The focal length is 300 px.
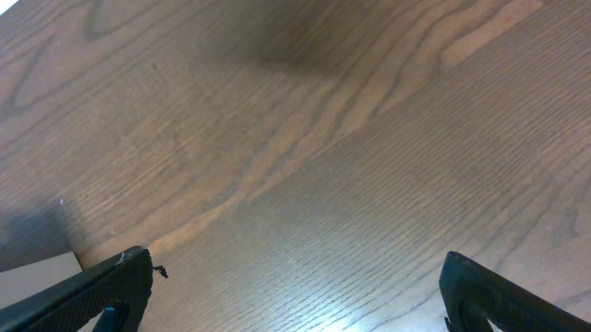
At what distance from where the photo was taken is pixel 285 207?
0.29 m

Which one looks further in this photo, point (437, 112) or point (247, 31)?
point (247, 31)

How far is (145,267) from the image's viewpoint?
0.311ft

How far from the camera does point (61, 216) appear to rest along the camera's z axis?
1.089 ft

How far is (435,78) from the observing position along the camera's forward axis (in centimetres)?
27.5

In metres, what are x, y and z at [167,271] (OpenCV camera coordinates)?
(-0.130, 0.112, 0.310)

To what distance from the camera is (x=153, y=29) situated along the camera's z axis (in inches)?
12.64

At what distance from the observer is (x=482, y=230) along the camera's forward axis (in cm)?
26.5

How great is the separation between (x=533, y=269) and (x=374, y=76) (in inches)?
8.71

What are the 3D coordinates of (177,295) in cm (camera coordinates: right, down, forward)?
(-11.9, 13.5, 30.8)

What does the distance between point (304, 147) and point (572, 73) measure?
0.24 m

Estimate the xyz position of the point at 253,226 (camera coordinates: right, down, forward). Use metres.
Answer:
(-0.039, 0.061, 0.298)

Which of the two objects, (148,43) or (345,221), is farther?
(148,43)

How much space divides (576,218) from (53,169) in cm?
52.2

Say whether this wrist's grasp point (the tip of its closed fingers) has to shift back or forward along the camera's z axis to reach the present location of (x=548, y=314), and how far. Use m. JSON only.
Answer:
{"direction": "back", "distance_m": 0.036}

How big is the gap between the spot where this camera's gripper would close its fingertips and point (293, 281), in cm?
21.0

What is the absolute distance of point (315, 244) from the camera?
0.29 meters

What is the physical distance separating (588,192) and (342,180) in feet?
0.68

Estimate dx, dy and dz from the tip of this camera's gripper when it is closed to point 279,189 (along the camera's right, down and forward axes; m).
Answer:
(-0.013, -0.010, 0.200)

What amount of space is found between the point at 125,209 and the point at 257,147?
0.526ft

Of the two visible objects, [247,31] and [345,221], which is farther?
[247,31]

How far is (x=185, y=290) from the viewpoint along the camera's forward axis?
0.31 meters

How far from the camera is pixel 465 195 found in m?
0.27

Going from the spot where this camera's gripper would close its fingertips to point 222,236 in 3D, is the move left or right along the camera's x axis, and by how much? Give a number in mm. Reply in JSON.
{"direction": "left", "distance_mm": 71}

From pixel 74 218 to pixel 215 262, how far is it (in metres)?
0.17
